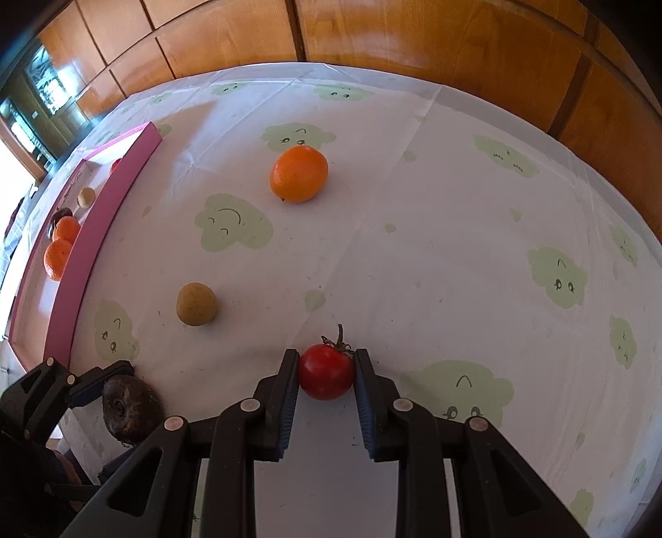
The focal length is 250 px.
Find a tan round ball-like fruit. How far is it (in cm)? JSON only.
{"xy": [196, 301], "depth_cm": 12.3}
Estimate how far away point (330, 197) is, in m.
0.162
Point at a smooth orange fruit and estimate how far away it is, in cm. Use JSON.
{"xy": [300, 172], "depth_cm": 14.2}
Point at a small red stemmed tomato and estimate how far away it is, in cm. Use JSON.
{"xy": [325, 365], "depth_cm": 10.6}
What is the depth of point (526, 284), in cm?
12.7
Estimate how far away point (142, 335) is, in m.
0.137
